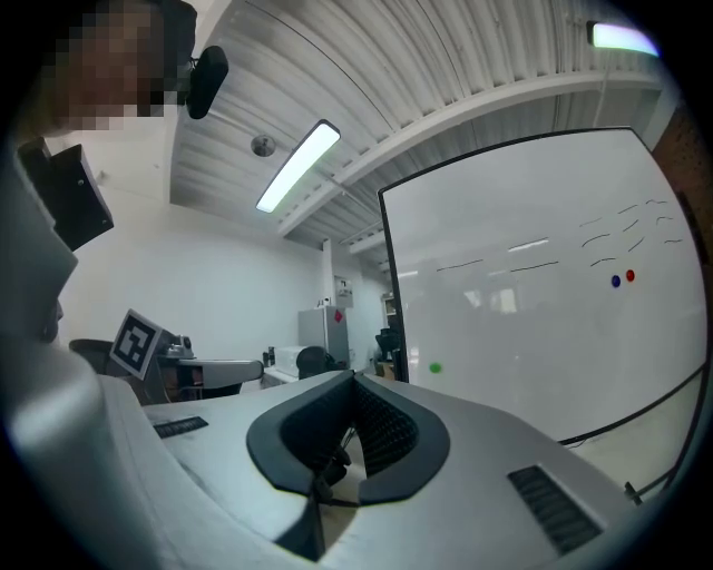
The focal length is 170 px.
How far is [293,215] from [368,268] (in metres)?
2.476

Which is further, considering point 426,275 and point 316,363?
point 316,363

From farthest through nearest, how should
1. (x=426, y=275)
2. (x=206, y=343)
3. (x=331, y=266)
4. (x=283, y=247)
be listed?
(x=331, y=266) > (x=283, y=247) > (x=206, y=343) > (x=426, y=275)

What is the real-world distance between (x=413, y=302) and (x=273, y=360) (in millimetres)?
2280

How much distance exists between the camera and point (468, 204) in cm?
44.1

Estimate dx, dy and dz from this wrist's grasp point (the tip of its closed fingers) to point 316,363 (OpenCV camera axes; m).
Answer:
(-0.232, 0.438, 0.851)

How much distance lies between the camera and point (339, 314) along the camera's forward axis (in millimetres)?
2598

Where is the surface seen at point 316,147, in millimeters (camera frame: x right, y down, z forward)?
(-320, -1108, 1140)

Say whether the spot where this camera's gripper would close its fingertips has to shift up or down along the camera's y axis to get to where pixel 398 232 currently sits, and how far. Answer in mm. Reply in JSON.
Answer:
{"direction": "up", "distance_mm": 232}

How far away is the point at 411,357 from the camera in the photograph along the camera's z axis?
0.468 m

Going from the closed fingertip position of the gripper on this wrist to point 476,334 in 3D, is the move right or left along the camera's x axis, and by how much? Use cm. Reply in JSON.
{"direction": "right", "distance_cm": 32.5}

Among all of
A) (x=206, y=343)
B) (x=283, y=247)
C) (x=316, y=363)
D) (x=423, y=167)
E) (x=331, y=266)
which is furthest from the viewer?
(x=331, y=266)

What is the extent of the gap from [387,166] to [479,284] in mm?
2125

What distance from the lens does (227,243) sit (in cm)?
209.7

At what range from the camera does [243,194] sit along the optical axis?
195.5 cm

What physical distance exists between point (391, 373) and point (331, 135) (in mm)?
2187

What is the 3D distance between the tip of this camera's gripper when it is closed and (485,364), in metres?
0.451

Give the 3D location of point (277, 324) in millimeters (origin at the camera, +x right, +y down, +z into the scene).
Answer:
(-1221, 647, 2455)

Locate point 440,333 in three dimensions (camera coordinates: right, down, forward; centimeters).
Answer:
(23.8, 14.2, 43.6)

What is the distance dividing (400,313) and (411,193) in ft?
1.424

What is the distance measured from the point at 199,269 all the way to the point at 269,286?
1.033m

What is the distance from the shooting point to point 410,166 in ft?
6.244

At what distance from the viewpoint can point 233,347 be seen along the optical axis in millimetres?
1874

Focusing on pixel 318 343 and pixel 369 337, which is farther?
pixel 369 337

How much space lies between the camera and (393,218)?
58.6cm

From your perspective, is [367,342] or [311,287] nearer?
[311,287]

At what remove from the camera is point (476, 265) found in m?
0.410
